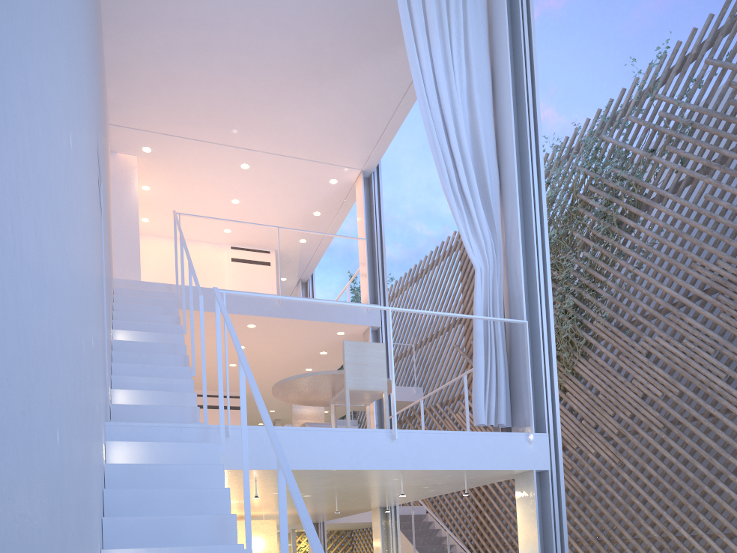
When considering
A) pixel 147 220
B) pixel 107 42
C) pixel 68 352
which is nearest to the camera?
pixel 68 352

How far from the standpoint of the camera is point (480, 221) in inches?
124

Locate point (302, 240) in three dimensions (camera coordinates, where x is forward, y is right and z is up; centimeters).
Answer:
(608, -60, 29)

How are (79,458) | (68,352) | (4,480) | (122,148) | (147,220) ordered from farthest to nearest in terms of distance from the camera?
(147,220) → (122,148) → (79,458) → (68,352) → (4,480)

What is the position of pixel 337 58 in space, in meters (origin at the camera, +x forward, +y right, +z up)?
(4.28, -0.18, 1.15)

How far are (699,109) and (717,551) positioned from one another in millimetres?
2776

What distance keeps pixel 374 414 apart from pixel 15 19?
3971 millimetres

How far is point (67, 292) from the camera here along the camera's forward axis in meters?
1.02

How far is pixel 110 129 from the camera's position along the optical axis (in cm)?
467

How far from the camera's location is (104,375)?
93.1 inches

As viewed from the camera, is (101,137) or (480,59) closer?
(101,137)

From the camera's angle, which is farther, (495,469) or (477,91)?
(477,91)

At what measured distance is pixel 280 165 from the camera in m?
5.11

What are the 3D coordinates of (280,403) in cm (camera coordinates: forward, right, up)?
(665, -95, -129)

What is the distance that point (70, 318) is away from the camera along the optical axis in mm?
1028

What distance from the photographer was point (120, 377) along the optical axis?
2857 millimetres

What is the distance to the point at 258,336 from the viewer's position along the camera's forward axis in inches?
189

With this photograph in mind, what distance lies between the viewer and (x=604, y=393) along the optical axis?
4.64m

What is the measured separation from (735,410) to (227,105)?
3.65m

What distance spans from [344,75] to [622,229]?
223 cm

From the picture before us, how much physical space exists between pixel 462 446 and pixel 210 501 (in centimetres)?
116

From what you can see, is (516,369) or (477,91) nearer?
(516,369)

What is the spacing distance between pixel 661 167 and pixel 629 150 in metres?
0.31
